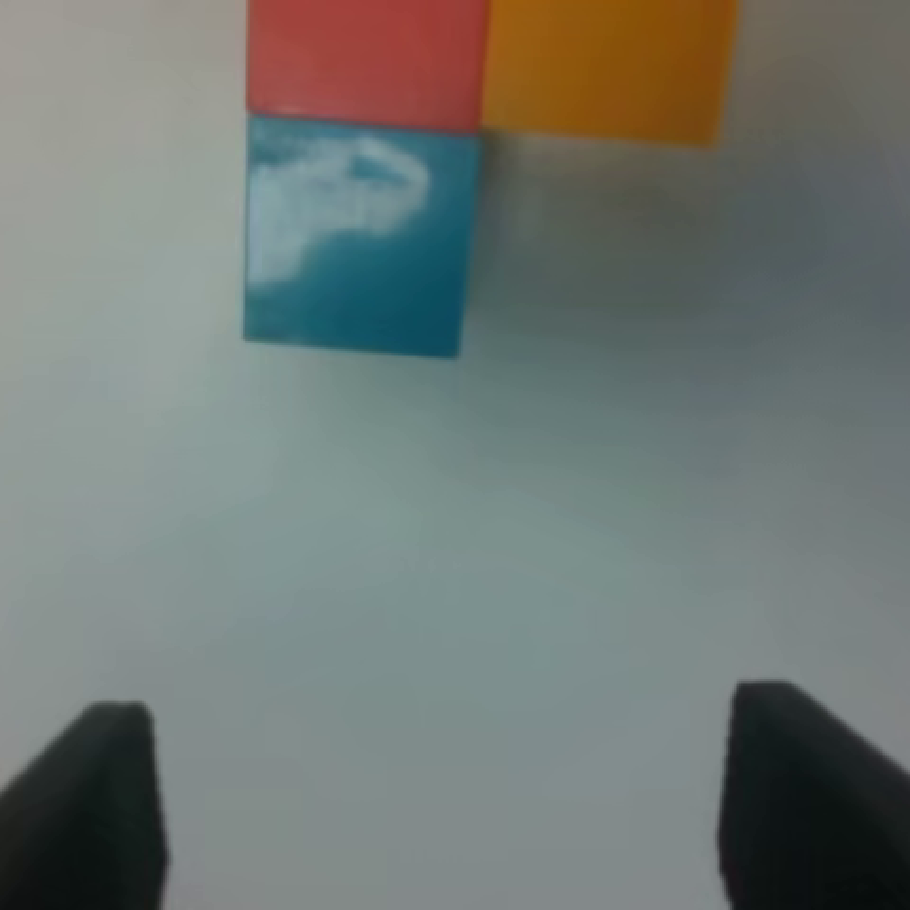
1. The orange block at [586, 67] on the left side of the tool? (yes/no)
no
